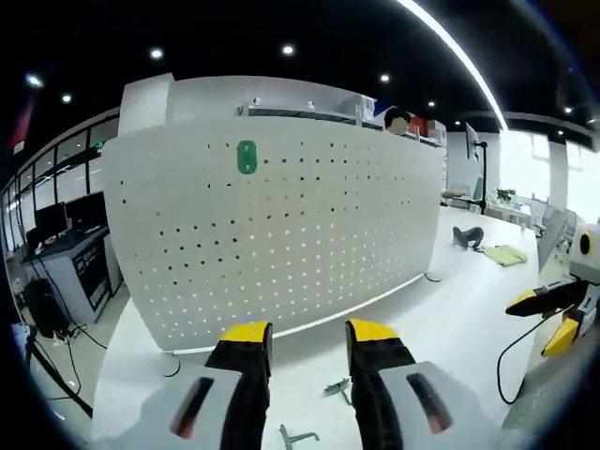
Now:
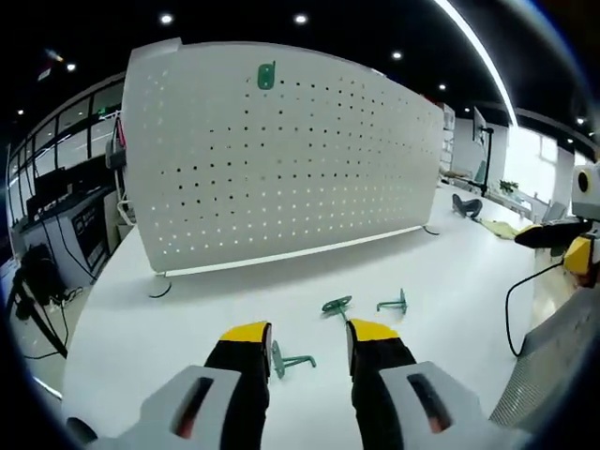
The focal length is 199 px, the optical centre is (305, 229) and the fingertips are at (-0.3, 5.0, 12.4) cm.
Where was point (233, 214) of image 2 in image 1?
[227, 291]
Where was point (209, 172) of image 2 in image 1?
[197, 252]
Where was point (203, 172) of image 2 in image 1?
[191, 252]
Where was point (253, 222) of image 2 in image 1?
[249, 297]
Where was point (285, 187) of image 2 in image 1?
[278, 260]
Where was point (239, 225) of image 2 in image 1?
[235, 301]
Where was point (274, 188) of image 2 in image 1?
[266, 263]
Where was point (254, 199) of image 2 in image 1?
[247, 275]
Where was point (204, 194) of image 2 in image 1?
[195, 274]
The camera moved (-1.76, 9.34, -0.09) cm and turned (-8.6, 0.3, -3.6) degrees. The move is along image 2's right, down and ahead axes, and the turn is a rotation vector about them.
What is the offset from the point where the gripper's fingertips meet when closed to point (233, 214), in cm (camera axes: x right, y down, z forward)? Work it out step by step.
Same point in image 1: (227, 291)
Lens distortion: too large to triangulate
Depth by eye: about 29.9 cm
Right of the camera: about -11.3 cm
Down from the camera: about -2.4 cm
Offset = (right, down, depth) - fingertips = (-11.3, -2.4, 29.9) - (-0.3, 5.0, 12.4) = (-11.0, -7.4, 17.5) cm
Between the fingers? no
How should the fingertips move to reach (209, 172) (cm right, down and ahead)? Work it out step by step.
Same point in image 1: (197, 252)
Lens distortion: too large to triangulate
Depth by eye: about 25.7 cm
Right of the camera: about -13.9 cm
Down from the camera: about -8.3 cm
Offset = (right, down, depth) - fingertips = (-13.9, -8.3, 25.7) - (-0.3, 5.0, 12.4) = (-13.6, -13.3, 13.3) cm
Between the fingers? no
